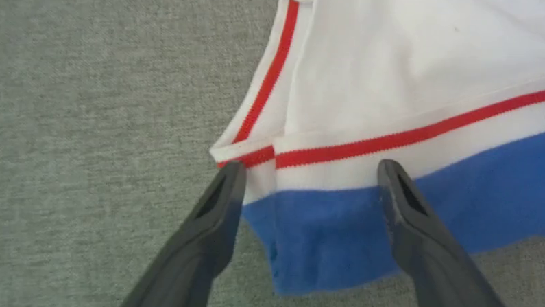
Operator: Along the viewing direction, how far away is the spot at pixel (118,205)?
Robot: 12.5 cm.
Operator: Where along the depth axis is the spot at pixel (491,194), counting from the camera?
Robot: 11.5 cm.
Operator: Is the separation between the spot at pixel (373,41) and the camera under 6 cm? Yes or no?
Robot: No.
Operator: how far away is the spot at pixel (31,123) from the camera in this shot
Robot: 13.4 cm.
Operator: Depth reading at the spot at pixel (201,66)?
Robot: 13.6 cm.
